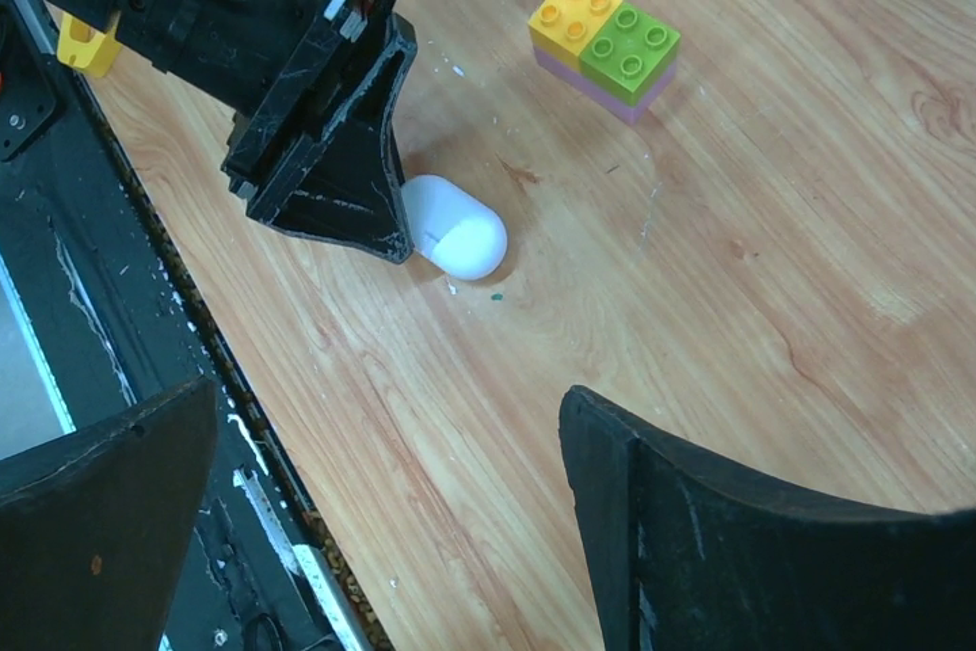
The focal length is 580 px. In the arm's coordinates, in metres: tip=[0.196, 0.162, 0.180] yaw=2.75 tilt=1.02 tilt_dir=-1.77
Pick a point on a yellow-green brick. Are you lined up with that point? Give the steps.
Yellow-green brick: at (629, 53)
Where the gripper would land if it went straight down: (497, 391)
Gap right in the picture ≈ 0.071 m
Gap up in the picture ≈ 0.151 m
Picture right, in the arm's axes = (cos(yaw), sin(yaw)) = (cos(2.75), sin(2.75)) = (-0.924, 0.382)
Picture up, in the arm's axes = (-sin(yaw), cos(yaw)) = (-0.382, -0.924)
Move = gap right × picture right + gap up × picture up = 0.071 × (-0.924, 0.382) + 0.151 × (-0.382, -0.924) = (-0.123, -0.112) m
Goal = tip + move = (0.196, 0.162) + (-0.123, -0.112) = (0.073, 0.050) m
Length of the move = √((-0.123)² + (-0.112)²) = 0.166 m
Lined up (within 0.02 m)? 0.166 ≥ 0.02, so no
